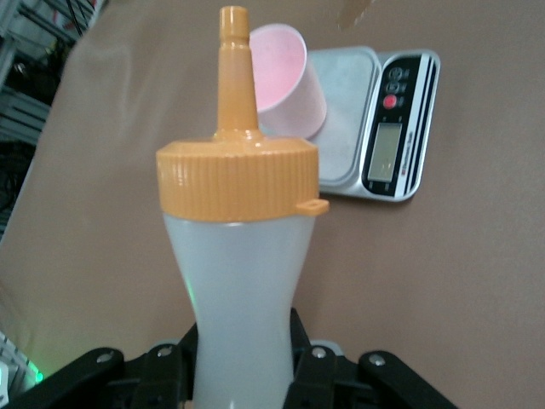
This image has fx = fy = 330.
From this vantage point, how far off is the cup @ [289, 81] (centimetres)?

I'd say 24.9 centimetres.

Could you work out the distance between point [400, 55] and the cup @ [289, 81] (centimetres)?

Roughly 14.1 centimetres.

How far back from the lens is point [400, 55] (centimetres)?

I'd estimate 31.8 centimetres.

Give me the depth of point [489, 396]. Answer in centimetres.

Point [489, 396] sits about 24.6 centimetres away.

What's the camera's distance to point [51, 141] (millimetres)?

621 millimetres from the camera.

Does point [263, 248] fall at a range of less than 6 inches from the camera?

Yep

